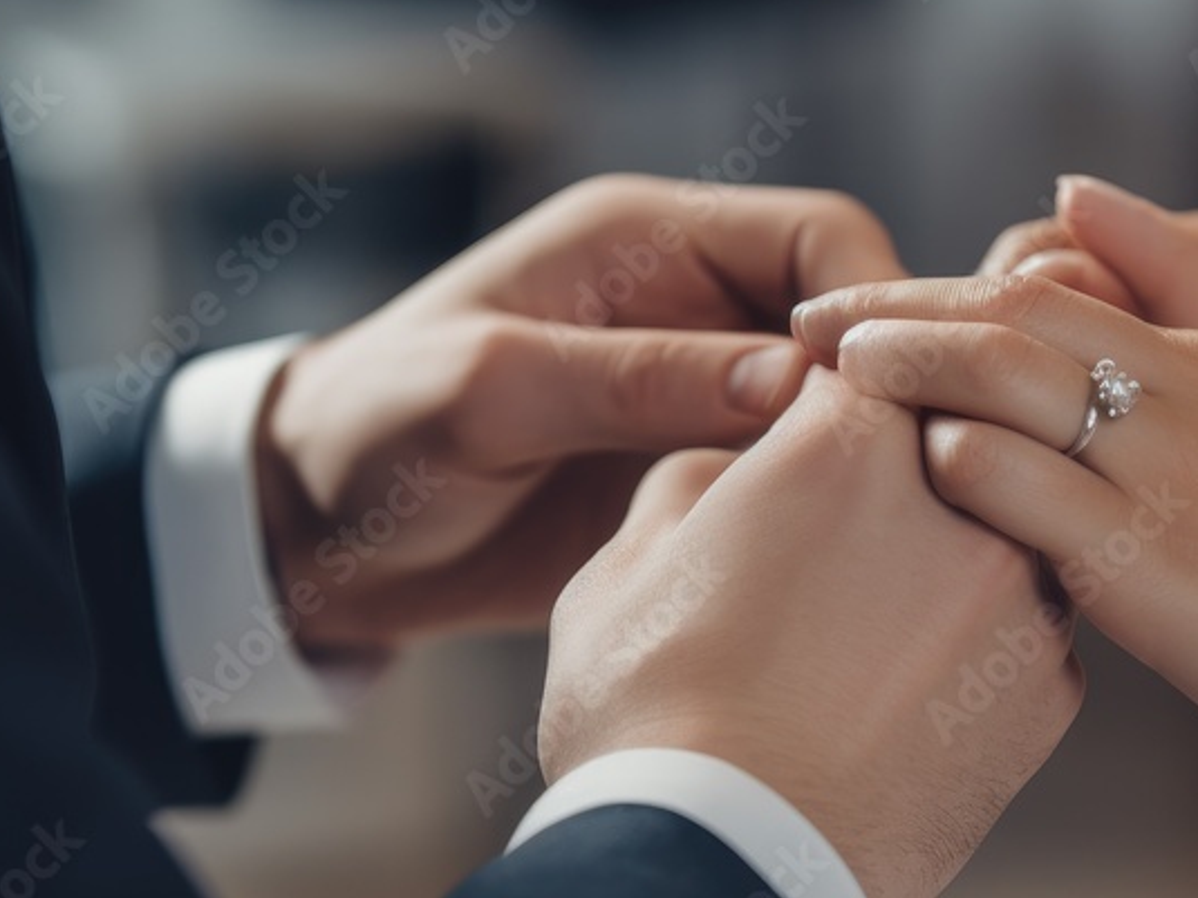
depth of the white shirt cuff near (229,560): 0.492 m
